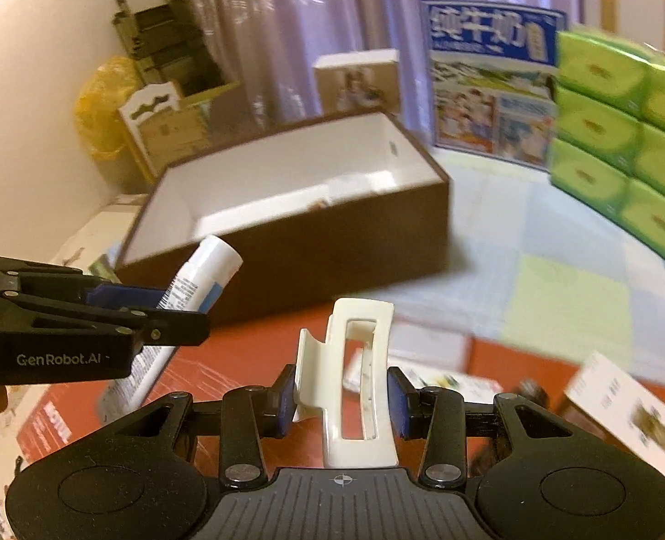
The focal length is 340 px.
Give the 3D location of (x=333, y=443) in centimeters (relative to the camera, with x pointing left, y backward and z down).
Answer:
(0.0, -11.6, 6.5)

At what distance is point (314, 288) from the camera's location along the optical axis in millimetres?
350

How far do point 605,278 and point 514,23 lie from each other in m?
0.37

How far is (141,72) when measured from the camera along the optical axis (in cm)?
129.9

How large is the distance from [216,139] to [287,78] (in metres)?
0.70

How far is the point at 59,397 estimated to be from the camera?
0.33 metres

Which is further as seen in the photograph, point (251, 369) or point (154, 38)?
point (154, 38)

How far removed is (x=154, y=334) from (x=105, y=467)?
10.2 centimetres

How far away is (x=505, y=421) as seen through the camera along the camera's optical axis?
0.226ft

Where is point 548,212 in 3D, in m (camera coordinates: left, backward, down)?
(-0.299, -0.404, -0.084)

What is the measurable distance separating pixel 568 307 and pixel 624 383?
4.58 inches

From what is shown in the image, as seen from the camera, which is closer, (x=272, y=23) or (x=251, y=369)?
(x=251, y=369)

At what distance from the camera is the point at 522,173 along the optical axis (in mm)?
479

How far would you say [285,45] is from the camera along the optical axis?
55.59 inches

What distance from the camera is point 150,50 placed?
1.31 metres

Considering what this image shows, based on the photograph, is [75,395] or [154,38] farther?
[154,38]

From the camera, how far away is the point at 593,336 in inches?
10.37

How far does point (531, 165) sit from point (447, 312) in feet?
1.14

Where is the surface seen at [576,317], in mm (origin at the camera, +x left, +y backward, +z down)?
(-250, -284, 45)

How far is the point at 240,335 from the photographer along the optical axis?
35.7 cm

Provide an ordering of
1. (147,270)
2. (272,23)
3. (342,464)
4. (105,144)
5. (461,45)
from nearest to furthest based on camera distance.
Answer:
(342,464) < (147,270) < (461,45) < (105,144) < (272,23)

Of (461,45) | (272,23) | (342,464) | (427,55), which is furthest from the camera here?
(272,23)

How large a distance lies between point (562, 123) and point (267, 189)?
0.46 m
